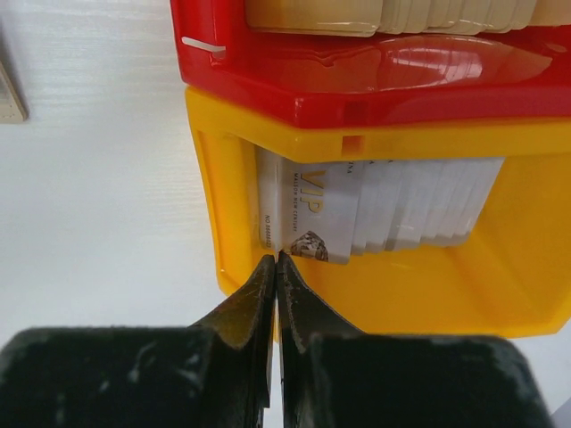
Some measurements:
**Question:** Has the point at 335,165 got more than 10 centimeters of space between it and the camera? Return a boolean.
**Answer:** True

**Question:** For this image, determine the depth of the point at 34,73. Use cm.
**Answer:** 15 centimeters.

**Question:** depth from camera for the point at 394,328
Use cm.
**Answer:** 18 centimeters.

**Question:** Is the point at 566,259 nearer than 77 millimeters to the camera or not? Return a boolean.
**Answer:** False

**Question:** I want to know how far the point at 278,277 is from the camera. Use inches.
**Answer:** 5 inches.

